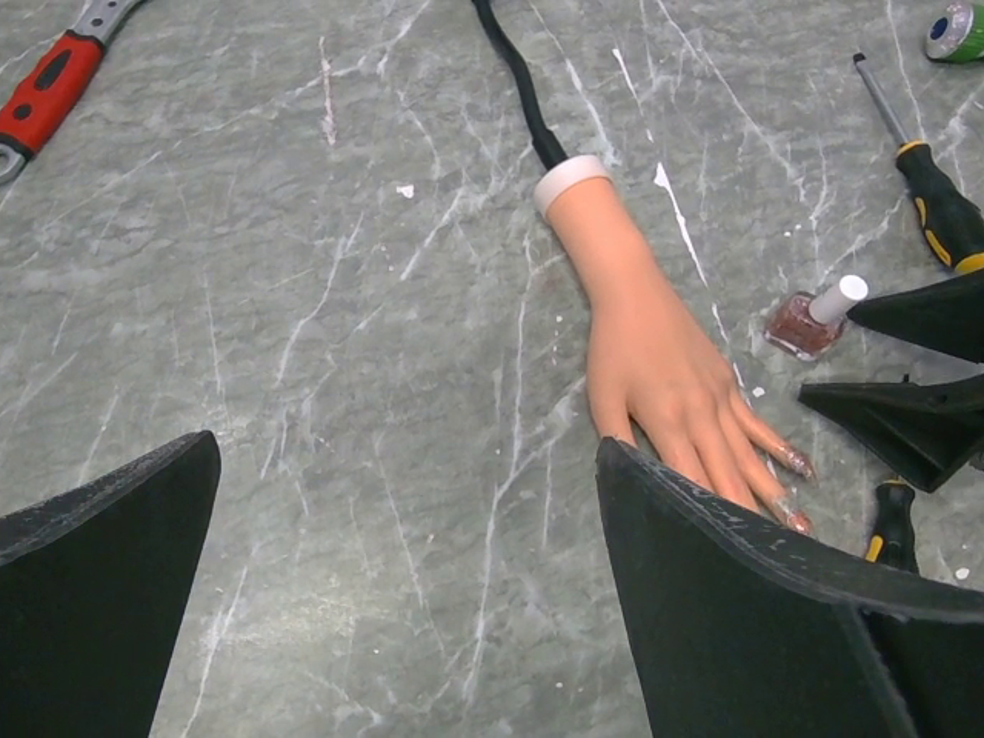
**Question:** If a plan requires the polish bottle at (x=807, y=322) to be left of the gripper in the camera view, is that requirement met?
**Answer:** no

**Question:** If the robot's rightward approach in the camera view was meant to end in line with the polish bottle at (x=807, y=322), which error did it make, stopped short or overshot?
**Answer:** stopped short

